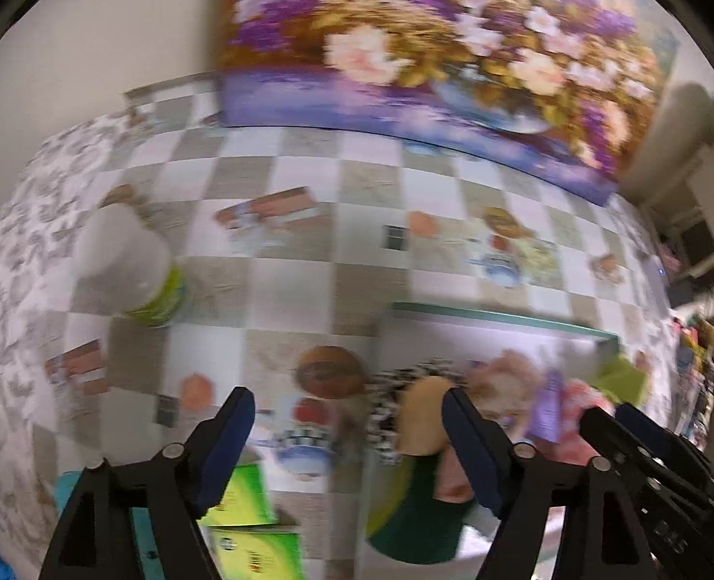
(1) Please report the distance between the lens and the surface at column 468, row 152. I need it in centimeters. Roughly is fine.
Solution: Depth: 33 centimeters.
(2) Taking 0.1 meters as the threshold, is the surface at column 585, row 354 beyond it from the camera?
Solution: Yep.
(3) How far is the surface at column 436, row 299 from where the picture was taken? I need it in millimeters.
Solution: The camera is 247 millimeters from the surface at column 436, row 299.
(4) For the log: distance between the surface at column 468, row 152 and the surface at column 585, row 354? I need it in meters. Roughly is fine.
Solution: Roughly 0.28 meters.
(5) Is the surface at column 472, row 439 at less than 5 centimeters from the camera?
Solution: Nope.
